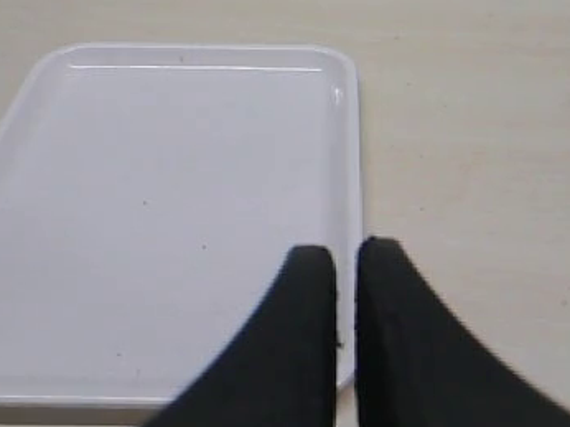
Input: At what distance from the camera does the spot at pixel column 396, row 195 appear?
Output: About 426 mm.
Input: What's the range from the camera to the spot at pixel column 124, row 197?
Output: About 429 mm.
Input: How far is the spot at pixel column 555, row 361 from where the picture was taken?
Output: About 346 mm.
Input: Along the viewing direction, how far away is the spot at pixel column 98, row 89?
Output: About 508 mm.
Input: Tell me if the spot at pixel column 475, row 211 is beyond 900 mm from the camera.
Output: No.
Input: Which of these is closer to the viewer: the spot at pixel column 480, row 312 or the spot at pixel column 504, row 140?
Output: The spot at pixel column 480, row 312.
